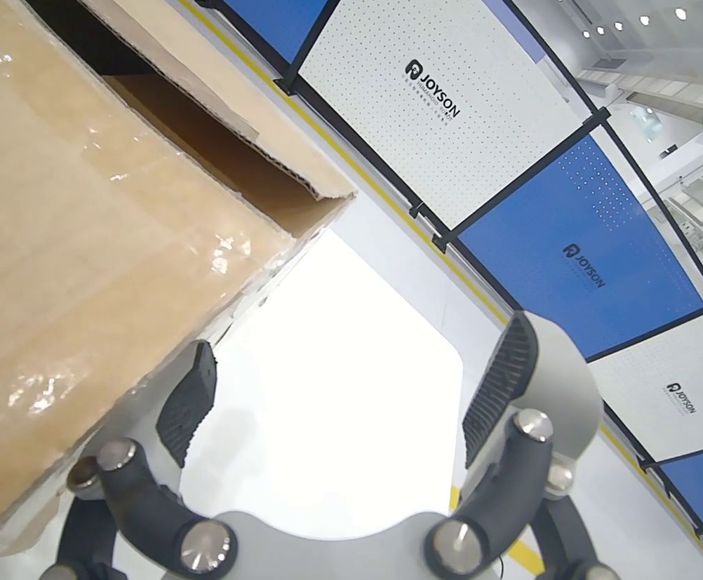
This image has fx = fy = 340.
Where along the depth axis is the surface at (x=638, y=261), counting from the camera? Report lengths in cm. About 216.2 cm
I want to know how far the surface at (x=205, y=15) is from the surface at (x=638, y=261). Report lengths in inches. About 123.7 in
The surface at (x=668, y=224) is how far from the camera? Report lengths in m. About 1.978 m
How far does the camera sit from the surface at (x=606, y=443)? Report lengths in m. About 2.531 m
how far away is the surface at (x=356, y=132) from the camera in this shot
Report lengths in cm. About 226.8 cm
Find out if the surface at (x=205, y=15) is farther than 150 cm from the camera Yes
